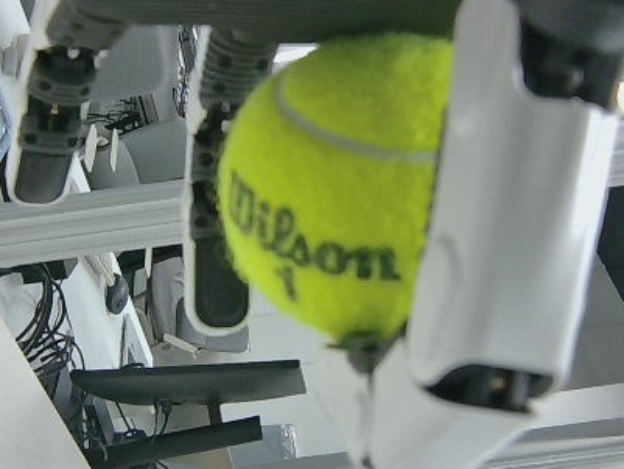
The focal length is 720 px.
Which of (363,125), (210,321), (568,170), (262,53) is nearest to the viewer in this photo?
(568,170)

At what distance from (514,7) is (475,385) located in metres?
0.045

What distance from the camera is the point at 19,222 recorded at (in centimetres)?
67.1

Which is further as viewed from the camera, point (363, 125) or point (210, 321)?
point (210, 321)

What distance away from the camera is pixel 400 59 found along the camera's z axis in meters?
0.114

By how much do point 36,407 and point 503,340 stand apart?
890 millimetres

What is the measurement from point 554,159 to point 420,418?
3.8 cm

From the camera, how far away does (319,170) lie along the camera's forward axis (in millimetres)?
113

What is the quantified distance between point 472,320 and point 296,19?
5.7 cm

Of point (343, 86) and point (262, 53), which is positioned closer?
point (343, 86)

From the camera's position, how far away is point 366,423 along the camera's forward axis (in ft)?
0.359

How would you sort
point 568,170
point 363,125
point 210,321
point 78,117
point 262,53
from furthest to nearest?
point 210,321, point 78,117, point 262,53, point 363,125, point 568,170

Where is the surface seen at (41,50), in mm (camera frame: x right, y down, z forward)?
(-67, -45, 174)

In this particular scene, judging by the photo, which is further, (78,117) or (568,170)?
(78,117)

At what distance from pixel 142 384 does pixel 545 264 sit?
3.327 feet

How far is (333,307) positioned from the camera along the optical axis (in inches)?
4.66

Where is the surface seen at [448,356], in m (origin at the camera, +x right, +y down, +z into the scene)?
(0.016, 0.015, 0.088)

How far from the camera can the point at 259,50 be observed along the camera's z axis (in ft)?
0.558

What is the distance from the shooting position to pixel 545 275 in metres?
0.085

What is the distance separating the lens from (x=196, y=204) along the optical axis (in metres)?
0.203

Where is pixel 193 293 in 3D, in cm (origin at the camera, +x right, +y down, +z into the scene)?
(-3.8, 1.9, 22.8)

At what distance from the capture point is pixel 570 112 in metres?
0.081

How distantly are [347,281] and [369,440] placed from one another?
24 millimetres
